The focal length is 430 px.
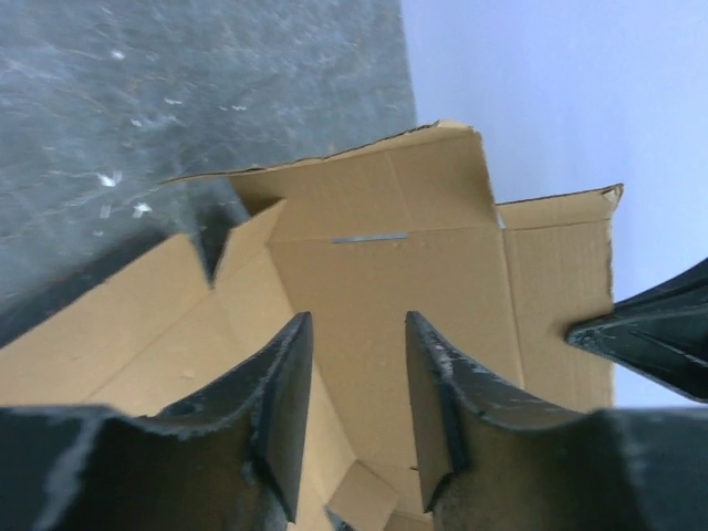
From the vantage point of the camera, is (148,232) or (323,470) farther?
(323,470)

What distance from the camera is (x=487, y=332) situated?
11.71 inches

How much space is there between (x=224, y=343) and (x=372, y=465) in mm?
247

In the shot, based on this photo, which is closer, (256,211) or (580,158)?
(256,211)

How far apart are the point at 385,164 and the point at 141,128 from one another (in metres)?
0.150

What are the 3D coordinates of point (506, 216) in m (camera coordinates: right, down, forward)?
(0.083, -0.028, 0.247)

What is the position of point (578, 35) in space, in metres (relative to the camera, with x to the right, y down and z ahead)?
(0.296, -0.312, 0.581)

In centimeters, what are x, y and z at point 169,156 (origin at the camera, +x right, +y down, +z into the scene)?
(-12.4, -7.0, 27.8)

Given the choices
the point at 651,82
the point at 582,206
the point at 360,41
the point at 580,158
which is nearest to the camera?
the point at 582,206

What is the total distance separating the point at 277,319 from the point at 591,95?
1.759 ft

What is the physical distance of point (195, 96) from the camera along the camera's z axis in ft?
0.976

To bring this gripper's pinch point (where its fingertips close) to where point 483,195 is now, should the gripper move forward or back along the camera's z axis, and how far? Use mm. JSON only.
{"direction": "forward", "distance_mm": 96}

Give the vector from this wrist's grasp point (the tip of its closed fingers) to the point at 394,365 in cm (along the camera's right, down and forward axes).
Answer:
(3.0, 6.5, 21.0)

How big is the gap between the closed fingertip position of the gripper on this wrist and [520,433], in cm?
10.7

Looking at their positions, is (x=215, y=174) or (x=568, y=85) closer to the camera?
(x=215, y=174)

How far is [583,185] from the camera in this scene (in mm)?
638

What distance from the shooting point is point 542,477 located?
43 millimetres

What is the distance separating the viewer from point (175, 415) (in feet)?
0.226

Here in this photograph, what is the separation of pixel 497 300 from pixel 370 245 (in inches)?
3.63

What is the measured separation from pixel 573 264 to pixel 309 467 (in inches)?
11.51

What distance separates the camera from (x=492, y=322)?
0.292 metres

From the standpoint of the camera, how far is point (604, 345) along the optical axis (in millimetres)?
265

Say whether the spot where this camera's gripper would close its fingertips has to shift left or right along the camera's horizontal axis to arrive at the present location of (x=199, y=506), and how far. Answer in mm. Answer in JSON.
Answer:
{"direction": "left", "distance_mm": 18}

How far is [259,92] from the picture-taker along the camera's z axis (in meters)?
0.355

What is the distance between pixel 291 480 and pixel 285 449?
12mm

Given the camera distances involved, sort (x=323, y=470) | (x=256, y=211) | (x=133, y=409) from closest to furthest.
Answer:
(x=133, y=409), (x=256, y=211), (x=323, y=470)

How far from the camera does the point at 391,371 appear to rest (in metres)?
0.364
